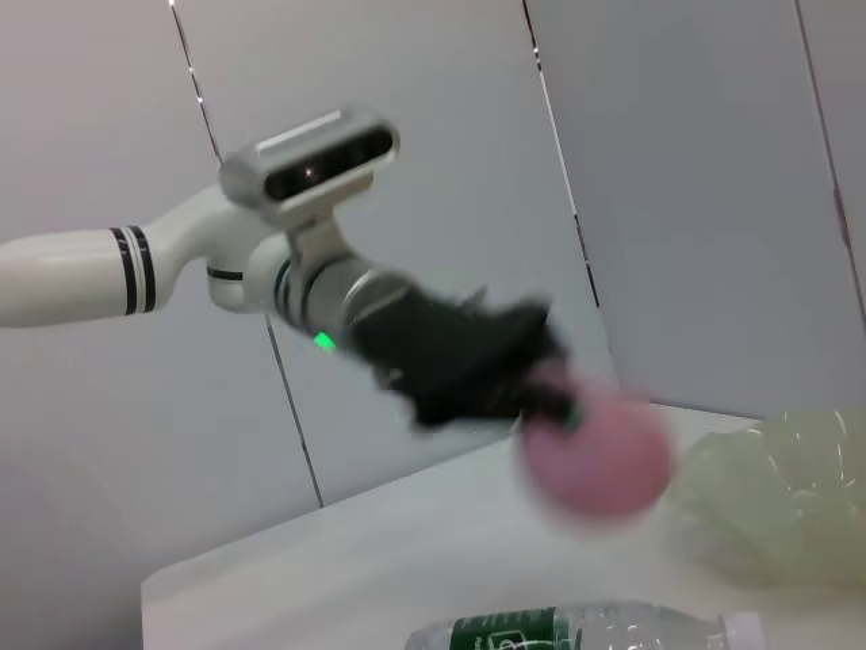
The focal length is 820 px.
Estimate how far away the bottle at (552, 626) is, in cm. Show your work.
Real span ≈ 16.5 cm
Endpoints: (428, 626), (761, 626)
Span in pixels = 761 − 428 = 333 px
Depth = focal length × real span ÷ span in pixels = 820 × 16.5 ÷ 333 = 40.6 cm
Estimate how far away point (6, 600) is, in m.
0.821
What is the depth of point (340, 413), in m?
0.934
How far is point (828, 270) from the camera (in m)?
0.686
